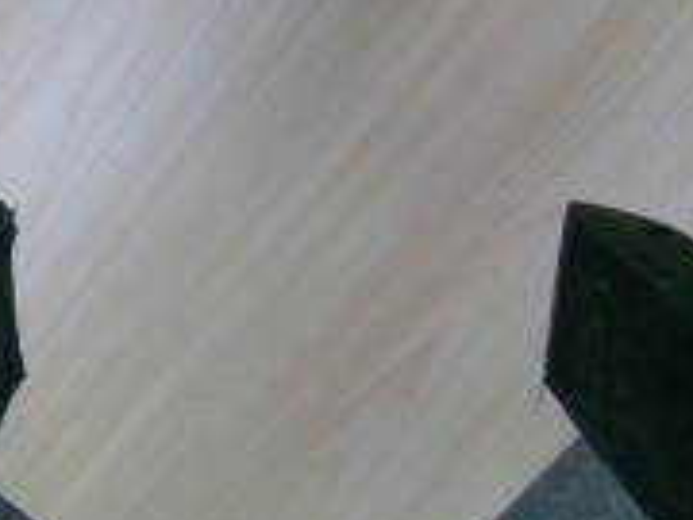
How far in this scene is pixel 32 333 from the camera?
0.34 m

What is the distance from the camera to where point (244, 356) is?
0.35 metres

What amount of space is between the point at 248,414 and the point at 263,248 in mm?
72

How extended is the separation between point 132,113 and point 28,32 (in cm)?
5.2

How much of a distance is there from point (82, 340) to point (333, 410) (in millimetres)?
109

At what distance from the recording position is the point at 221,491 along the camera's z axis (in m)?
0.36

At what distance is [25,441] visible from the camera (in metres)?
0.35

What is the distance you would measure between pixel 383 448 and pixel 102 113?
0.18m

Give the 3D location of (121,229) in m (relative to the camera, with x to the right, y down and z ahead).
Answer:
(-0.092, -0.012, 0.330)

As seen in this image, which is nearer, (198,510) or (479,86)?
(479,86)

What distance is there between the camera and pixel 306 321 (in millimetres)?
348

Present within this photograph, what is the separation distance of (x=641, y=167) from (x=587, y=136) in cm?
2.4

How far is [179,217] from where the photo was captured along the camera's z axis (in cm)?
33.2

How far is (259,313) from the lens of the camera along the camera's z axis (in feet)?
1.13

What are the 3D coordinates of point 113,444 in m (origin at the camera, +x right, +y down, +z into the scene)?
(-0.101, 0.080, 0.354)

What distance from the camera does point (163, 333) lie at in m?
0.34

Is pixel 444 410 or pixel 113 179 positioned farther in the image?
pixel 444 410

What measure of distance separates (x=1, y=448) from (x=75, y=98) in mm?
156

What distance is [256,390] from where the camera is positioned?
35.3 cm

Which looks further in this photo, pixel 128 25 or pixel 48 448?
pixel 48 448

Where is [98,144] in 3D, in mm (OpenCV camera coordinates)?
(-99, -46, 321)
